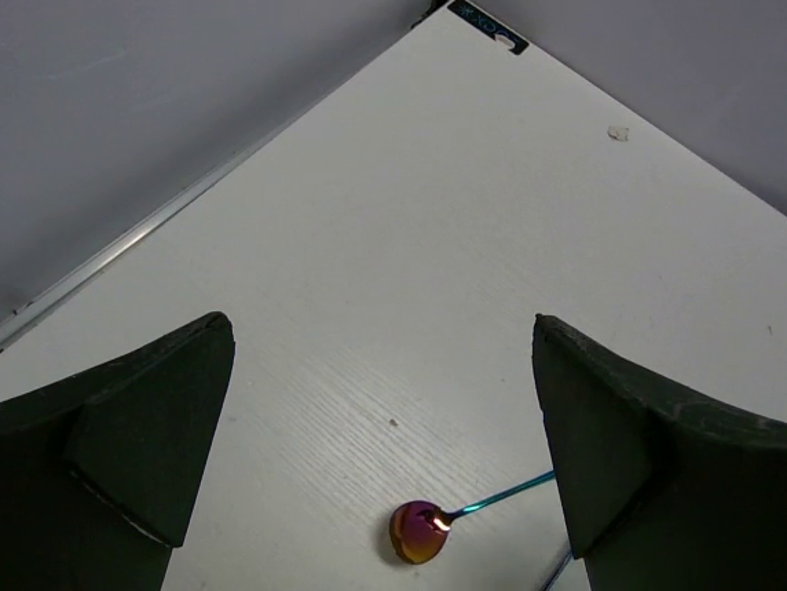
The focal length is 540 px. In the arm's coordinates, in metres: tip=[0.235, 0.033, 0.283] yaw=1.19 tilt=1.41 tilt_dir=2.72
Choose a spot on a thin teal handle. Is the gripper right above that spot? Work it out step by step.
Thin teal handle: pixel (507, 493)
Spot straight below the gripper: (295, 478)
Error right in the image: about 0.160 m
Error up in the image: about -0.005 m
Image right, in the arm's axes = (cos(yaw), sin(yaw)) = (cos(1.19), sin(1.19)) = (0.372, 0.928)
Image up, in the arm's axes = (-sin(yaw), cos(yaw)) = (-0.928, 0.372)
Move = error right * image right + error up * image up = 0.160 * (0.372, 0.928) + (-0.005) * (-0.928, 0.372) = (0.064, 0.147) m
Goal = tip + move = (0.235, 0.033) + (0.064, 0.147) = (0.299, 0.180) m
Distance to move = sqrt(0.064^2 + 0.147^2) = 0.160 m
Lined up (within 0.02 m)? 0.160 >= 0.02, so no
